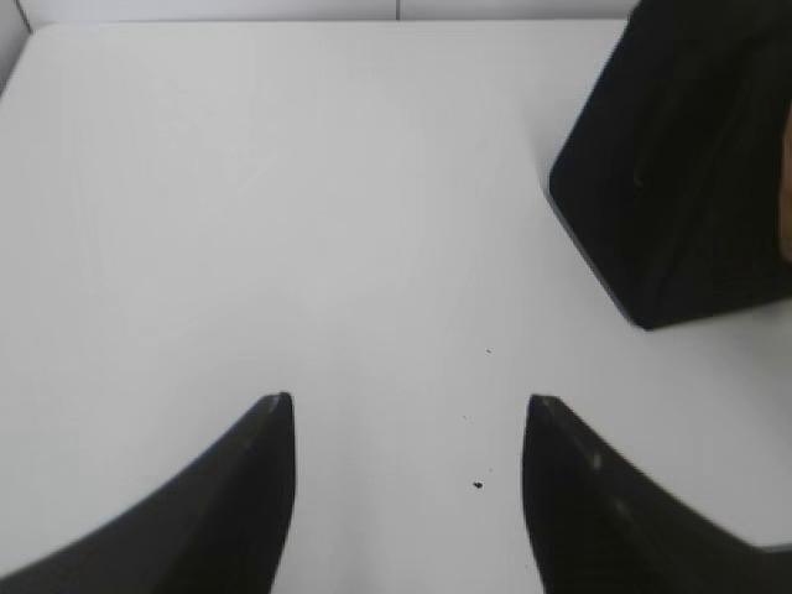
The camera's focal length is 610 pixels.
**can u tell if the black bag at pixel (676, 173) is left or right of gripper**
Right!

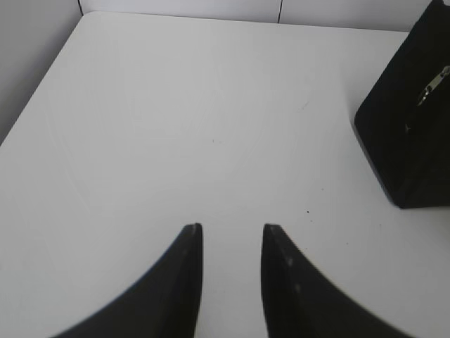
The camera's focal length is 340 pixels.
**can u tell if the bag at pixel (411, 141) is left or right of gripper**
Right!

